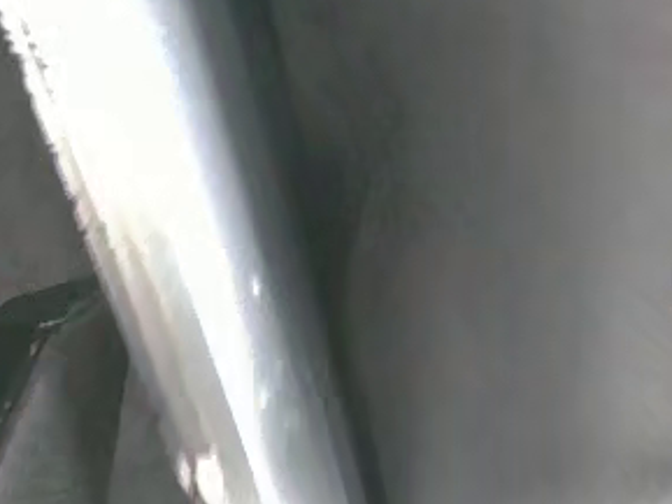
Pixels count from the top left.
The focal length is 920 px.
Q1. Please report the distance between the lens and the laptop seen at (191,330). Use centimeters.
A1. 7.4 cm.

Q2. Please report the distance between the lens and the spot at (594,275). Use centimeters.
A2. 11.0 cm.

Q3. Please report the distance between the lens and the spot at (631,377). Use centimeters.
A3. 11.4 cm.

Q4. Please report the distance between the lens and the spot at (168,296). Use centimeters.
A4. 7.2 cm.

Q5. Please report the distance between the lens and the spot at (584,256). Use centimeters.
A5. 10.9 cm.

